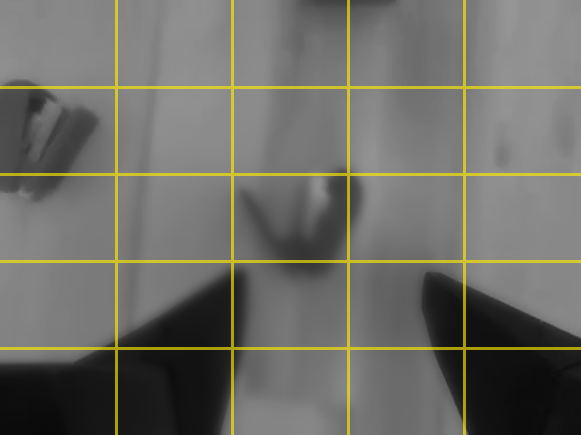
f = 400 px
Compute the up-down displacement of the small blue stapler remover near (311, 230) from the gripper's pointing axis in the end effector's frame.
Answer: 0.3cm up relative to the gripper axis.
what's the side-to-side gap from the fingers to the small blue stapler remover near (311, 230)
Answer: It's 0.6cm to the left.
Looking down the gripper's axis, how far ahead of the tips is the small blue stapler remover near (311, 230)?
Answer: It's 3.5cm.
